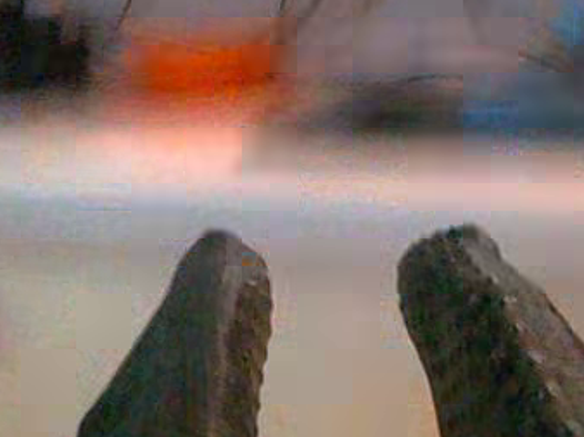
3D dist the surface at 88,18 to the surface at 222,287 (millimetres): 923
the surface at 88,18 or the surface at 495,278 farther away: surface at 88,18
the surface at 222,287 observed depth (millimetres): 83
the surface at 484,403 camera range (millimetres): 76
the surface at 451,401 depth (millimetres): 86
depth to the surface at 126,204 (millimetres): 460
